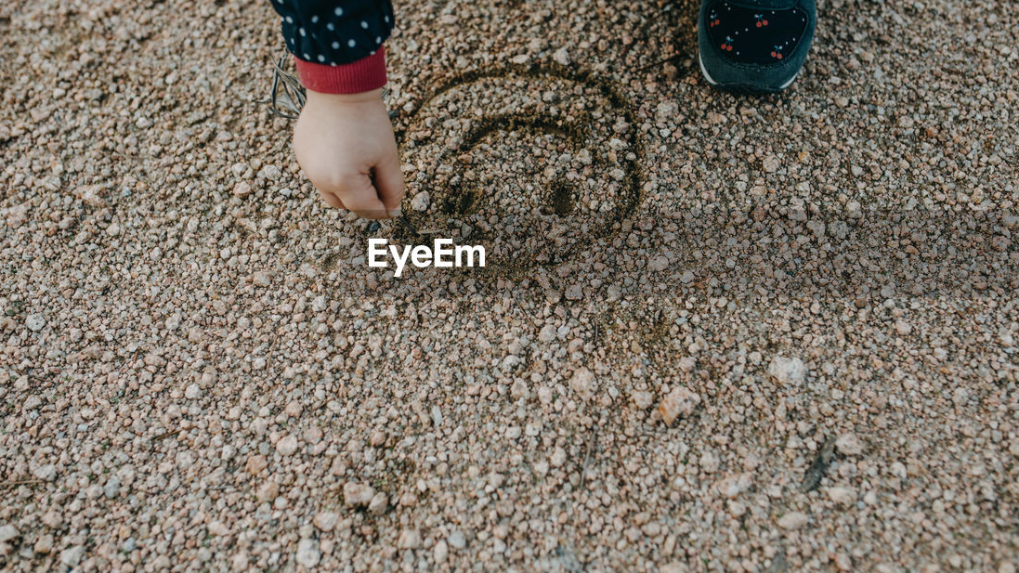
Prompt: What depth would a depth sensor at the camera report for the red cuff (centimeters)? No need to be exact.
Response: About 47 cm

